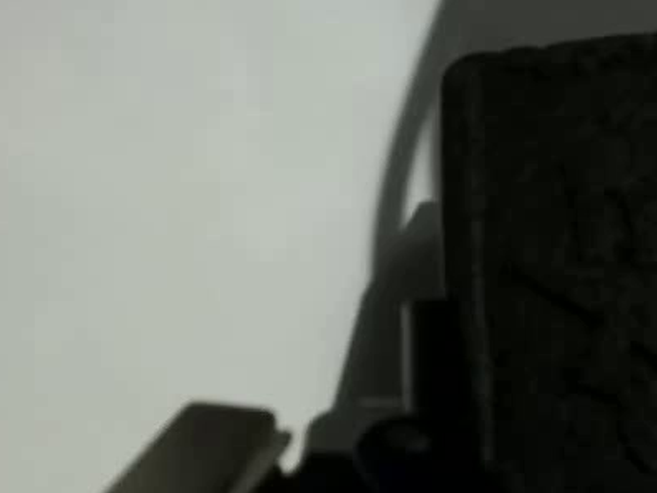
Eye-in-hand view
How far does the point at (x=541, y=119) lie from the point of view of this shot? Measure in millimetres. 177 millimetres or so.
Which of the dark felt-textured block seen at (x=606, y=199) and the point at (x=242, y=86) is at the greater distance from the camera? Looks like the point at (x=242, y=86).
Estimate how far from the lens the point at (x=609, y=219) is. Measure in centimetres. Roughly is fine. 17 centimetres.
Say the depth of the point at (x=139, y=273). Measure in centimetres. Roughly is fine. Somewhere near 23 centimetres.
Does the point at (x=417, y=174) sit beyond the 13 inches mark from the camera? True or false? False.
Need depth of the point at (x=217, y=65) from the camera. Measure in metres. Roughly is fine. The camera is 0.27 metres from the point at (x=217, y=65).
